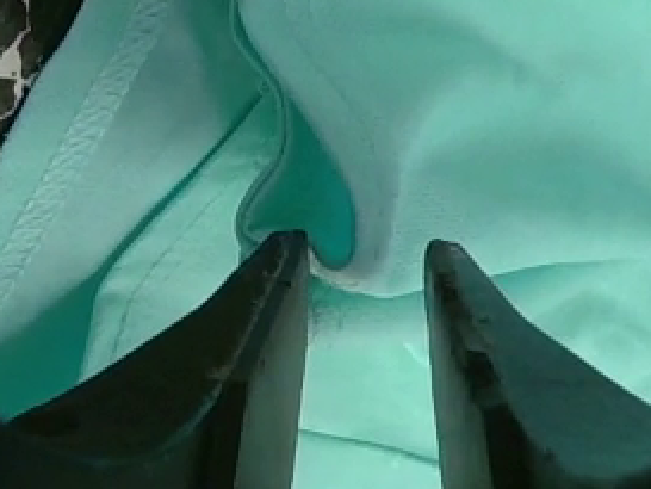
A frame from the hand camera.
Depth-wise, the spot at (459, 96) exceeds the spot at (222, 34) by 39 mm.
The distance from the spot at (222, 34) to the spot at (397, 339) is 126 mm.
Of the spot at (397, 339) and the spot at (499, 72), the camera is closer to the spot at (499, 72).
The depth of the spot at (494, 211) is 241 mm.
